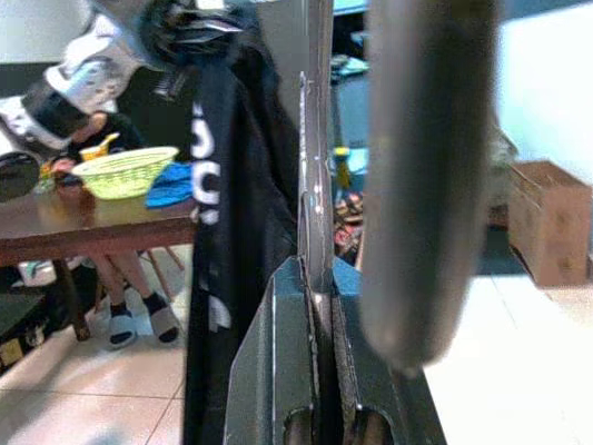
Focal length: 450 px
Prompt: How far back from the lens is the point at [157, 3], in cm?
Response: 34.0 centimeters.

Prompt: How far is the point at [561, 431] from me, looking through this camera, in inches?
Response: 40.9 inches.

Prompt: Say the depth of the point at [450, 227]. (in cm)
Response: 6.9 centimeters.

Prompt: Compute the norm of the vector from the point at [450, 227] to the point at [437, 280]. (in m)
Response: 0.009 meters.

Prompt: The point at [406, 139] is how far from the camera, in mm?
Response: 67 millimeters.

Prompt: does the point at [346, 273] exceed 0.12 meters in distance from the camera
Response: Nope.

